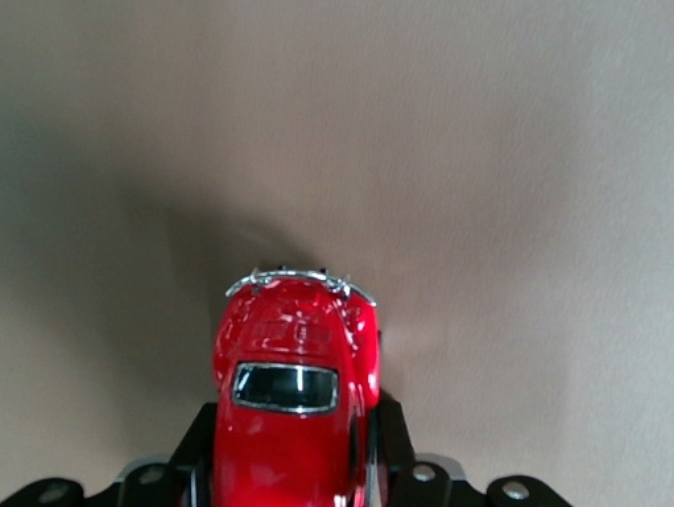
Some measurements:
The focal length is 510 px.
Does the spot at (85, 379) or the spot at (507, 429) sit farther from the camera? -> The spot at (85, 379)
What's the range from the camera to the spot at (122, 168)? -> ~16.0 centimetres
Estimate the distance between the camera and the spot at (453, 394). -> ~15.8 centimetres
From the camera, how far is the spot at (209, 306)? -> ~16.8 centimetres
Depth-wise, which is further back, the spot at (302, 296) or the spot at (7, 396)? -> The spot at (7, 396)
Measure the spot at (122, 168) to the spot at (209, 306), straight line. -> ~5.2 centimetres
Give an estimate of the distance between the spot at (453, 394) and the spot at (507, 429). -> ~2.0 centimetres
